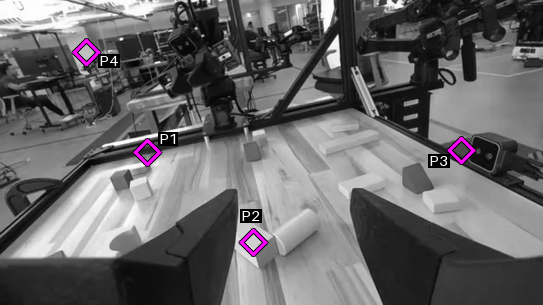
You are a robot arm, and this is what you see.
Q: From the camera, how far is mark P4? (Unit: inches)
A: 174.7 in or so.
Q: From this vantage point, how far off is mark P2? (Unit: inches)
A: 12.0 in, roughly.
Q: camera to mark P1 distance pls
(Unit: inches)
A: That's 28.8 in.
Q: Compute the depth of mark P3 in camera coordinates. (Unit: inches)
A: Close to 17.7 in.
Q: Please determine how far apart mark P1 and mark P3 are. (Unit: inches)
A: About 27.8 in apart.
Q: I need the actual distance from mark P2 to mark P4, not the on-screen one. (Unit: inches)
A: I get 213.4 in.
